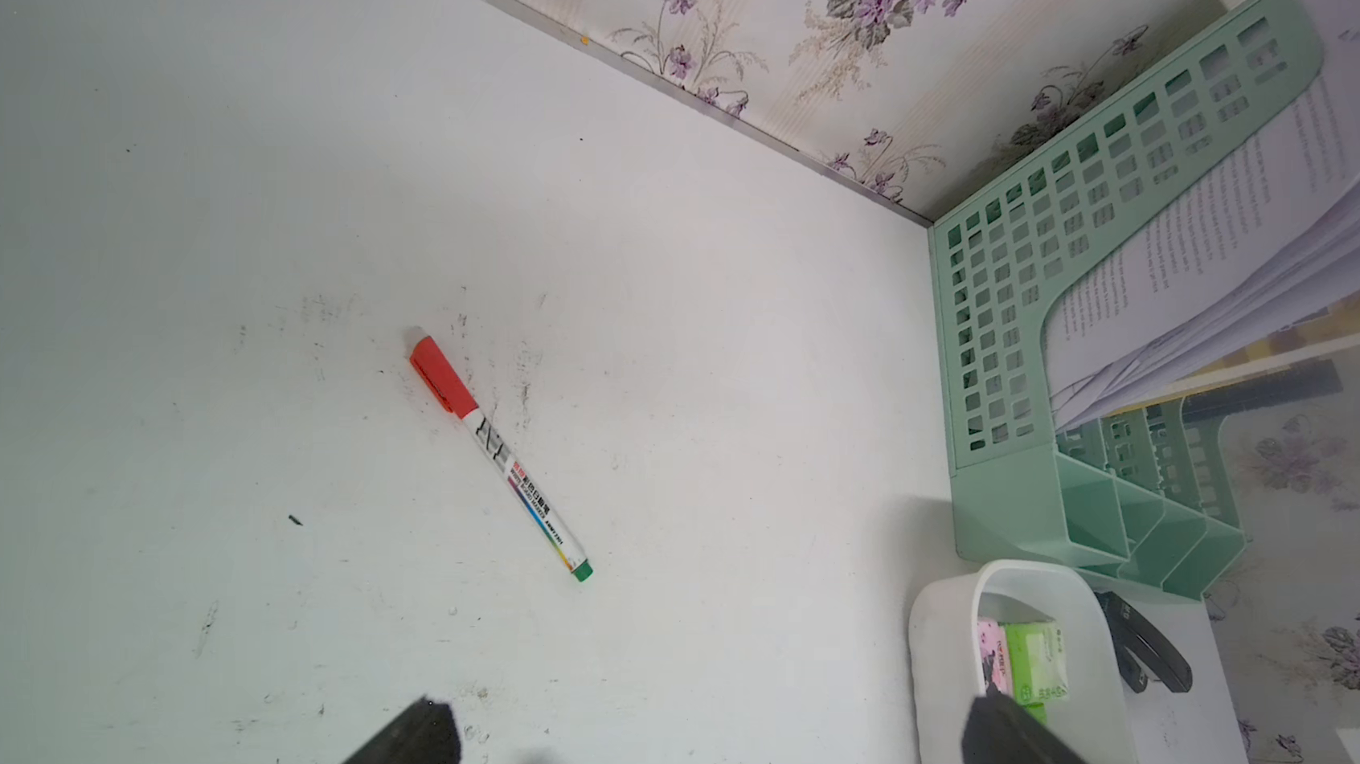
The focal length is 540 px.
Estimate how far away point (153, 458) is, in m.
0.220
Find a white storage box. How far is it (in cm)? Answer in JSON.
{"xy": [1022, 591], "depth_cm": 43.9}
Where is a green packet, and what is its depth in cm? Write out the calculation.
Location: (1038, 655)
Endpoints: (1031, 622), (1042, 703)
Span in pixels = √((1042 - 1031)² + (703 - 622)²) = 82 px
Actual span ≈ 5.9 cm
Depth = focal length · actual span / span in pixels = 540 · 5.9 / 82 = 38.9 cm
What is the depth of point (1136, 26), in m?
0.437
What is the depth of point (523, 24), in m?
0.380
